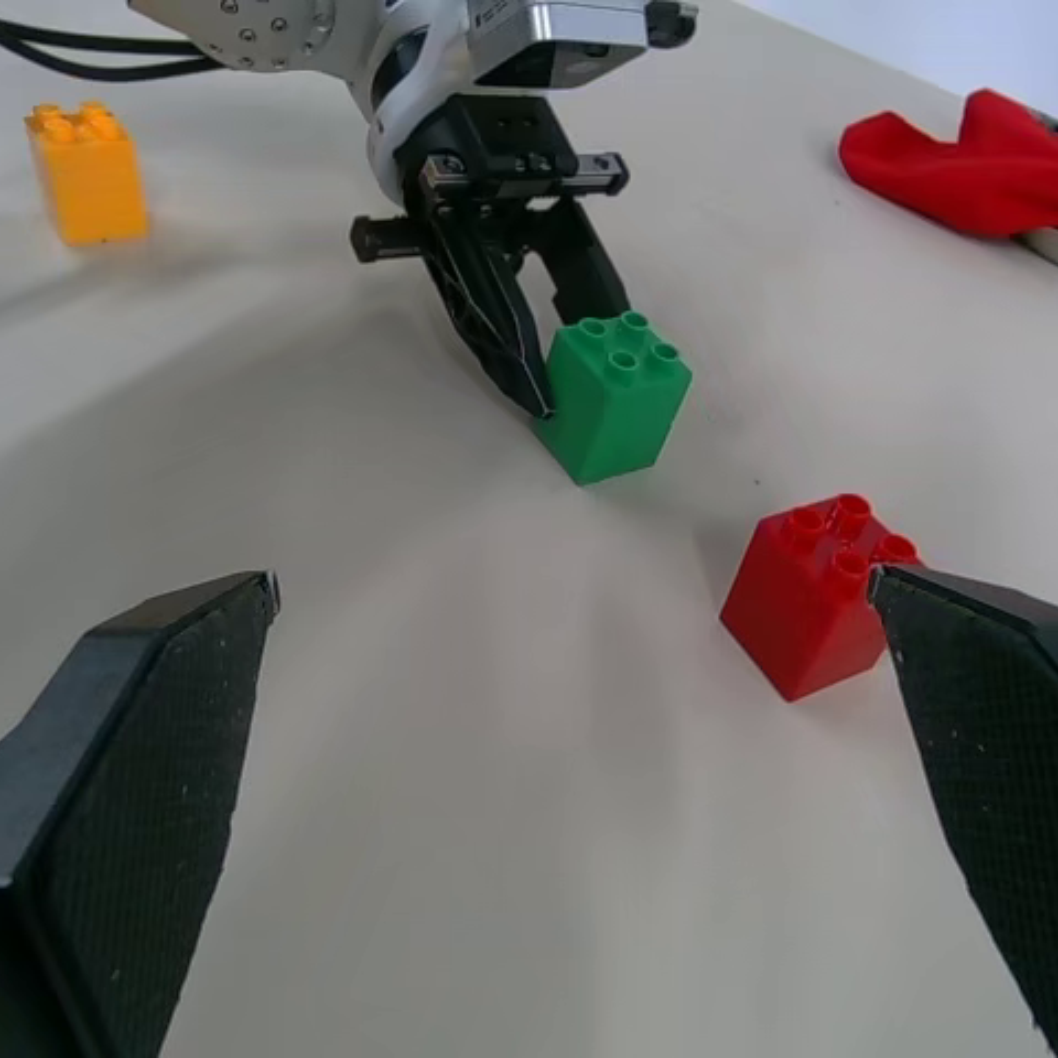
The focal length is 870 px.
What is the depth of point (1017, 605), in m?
0.078
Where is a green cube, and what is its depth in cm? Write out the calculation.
Pixel: (618, 375)
Opposite edges: (571, 478), (642, 316)
Size in pixels = sqrt((642 - 571)^2 + (478 - 316)^2) = 177 px
Actual size ≈ 5.3 cm
Depth = focal length * actual size / size in pixels = 870 * 5.3 / 177 = 26.1 cm
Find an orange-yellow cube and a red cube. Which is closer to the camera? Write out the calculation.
Orange-yellow cube: pixel (82, 153), depth ≈ 29.1 cm
Red cube: pixel (799, 616), depth ≈ 20.2 cm
Compare the depths: 20.2 < 29.1
Closer to the camera: red cube
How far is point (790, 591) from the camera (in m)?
0.203
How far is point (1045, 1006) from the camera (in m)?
0.070
